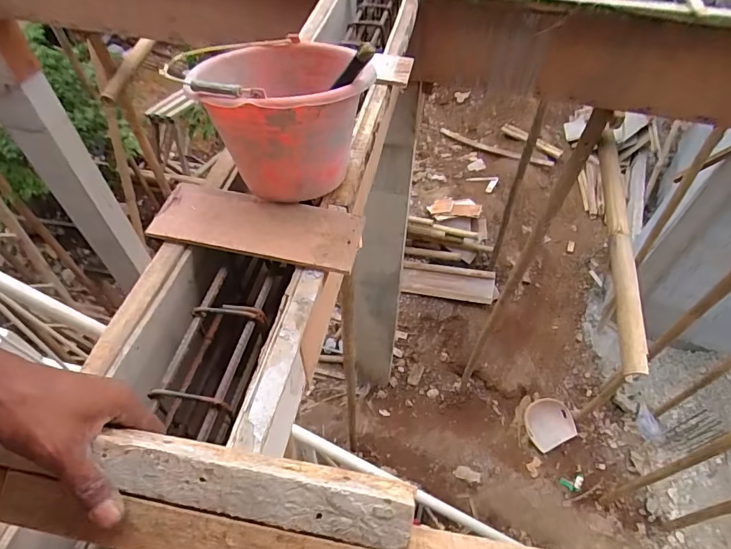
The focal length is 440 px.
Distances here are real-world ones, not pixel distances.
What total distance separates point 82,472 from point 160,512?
62 millimetres

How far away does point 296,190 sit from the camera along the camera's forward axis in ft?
2.52

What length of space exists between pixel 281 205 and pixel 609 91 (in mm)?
1338

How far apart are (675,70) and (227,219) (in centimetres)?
145.6

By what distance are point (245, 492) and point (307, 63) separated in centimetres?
72.4

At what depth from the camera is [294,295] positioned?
67.8 centimetres

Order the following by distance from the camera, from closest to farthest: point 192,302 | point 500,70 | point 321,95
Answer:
1. point 321,95
2. point 192,302
3. point 500,70

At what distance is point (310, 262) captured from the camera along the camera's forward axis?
704 mm

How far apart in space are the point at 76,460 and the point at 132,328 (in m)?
0.35

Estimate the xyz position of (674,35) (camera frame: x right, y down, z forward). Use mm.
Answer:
(902, -696, 1299)

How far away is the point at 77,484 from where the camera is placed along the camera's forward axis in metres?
0.32

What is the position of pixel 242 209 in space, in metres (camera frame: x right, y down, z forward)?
(-0.214, -0.113, 0.772)

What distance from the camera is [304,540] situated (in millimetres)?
318

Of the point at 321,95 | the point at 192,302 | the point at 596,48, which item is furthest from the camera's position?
the point at 596,48

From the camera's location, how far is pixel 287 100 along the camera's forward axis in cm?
61.0

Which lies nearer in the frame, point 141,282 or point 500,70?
point 141,282

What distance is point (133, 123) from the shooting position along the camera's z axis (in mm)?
2234

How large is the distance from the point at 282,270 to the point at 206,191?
287 mm

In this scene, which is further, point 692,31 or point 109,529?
point 692,31

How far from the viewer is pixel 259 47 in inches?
31.31

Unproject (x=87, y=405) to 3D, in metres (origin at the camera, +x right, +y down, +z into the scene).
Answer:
(-0.214, 0.101, 0.342)

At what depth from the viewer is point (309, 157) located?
0.74 m

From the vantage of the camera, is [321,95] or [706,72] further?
[706,72]
